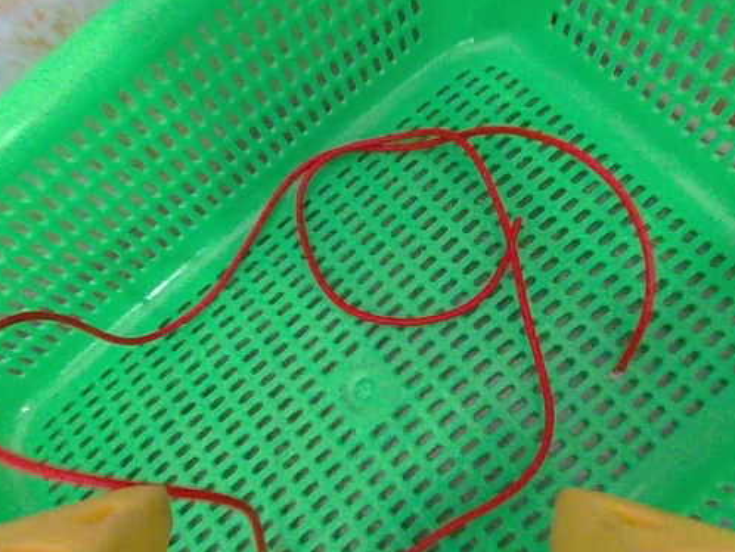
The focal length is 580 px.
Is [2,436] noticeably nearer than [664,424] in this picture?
No

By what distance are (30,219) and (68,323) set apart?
57 mm

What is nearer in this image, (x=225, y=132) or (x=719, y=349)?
(x=719, y=349)

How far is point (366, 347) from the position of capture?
0.235 m

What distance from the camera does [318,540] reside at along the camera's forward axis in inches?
8.45

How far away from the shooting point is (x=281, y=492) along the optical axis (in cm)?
22.7

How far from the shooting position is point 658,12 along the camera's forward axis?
20.3 cm

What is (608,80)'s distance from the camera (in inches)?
9.32

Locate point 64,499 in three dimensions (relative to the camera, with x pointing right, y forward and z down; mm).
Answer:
(-133, 246, 98)

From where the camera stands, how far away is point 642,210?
22.9cm

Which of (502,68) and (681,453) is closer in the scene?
(681,453)

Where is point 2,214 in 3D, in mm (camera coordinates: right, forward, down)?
(-128, 200, -21)

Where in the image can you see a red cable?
[524, 295]

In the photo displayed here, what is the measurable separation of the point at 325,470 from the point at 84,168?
14.4cm

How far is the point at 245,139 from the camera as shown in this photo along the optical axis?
0.244 metres

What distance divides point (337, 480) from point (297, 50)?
0.169m

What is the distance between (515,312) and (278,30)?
141mm

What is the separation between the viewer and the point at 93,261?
0.781ft
